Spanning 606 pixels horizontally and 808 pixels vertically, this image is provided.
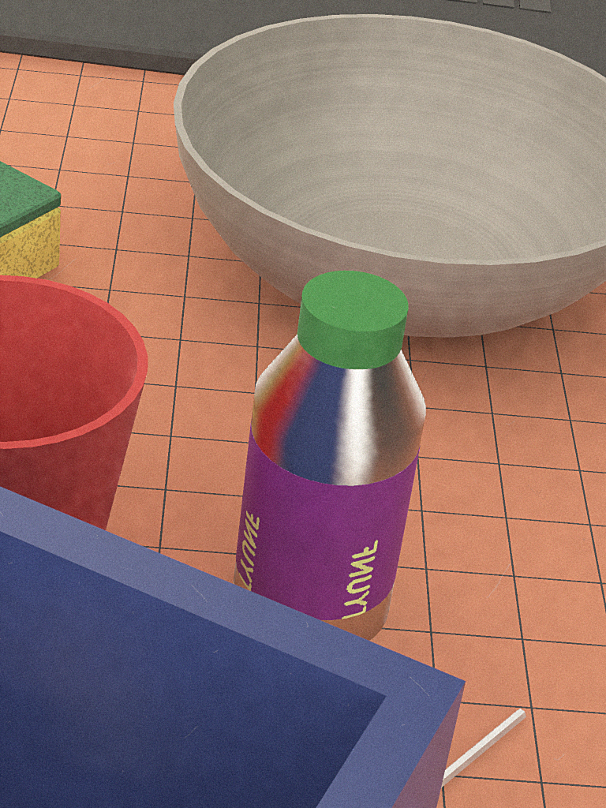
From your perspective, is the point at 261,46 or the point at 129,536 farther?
the point at 261,46

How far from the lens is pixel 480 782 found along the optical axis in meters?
0.513

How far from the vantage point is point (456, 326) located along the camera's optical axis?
64.2 cm

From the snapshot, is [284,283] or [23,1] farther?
[23,1]

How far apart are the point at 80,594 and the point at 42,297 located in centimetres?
16.9

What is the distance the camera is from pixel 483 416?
65.2cm

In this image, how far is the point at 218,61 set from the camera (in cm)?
71.9

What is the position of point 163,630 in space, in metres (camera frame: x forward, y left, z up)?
(0.392, 0.031, -0.050)

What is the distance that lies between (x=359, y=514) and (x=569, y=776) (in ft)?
0.322

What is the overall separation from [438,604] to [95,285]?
0.207 m

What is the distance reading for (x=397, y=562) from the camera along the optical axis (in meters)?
0.546

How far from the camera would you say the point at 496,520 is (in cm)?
60.6

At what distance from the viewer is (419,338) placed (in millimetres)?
688

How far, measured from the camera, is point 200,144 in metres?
0.706

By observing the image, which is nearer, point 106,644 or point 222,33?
point 106,644

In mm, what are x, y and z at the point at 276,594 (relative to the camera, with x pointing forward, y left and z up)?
(536, 8, -57)

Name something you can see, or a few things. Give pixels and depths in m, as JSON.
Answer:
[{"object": "bowl", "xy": [404, 164], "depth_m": 0.767}]

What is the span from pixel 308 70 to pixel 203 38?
10.7 centimetres
